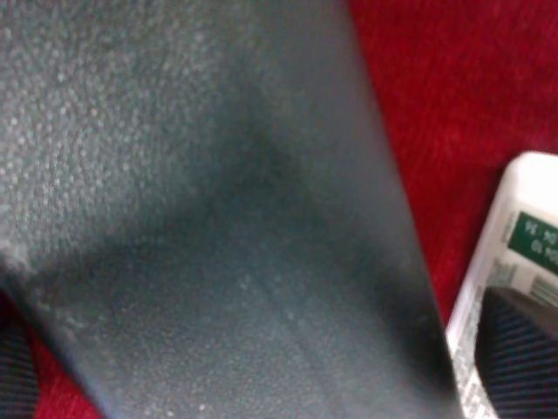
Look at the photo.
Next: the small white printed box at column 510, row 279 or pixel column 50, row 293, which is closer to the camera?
Pixel column 50, row 293 is closer.

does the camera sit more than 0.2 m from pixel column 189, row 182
No.

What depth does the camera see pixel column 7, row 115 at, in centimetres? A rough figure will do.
Approximately 8 cm.

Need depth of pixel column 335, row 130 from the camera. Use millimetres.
87 mm or so.

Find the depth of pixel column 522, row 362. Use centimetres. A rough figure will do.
Depth: 10 cm.

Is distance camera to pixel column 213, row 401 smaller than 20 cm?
Yes.

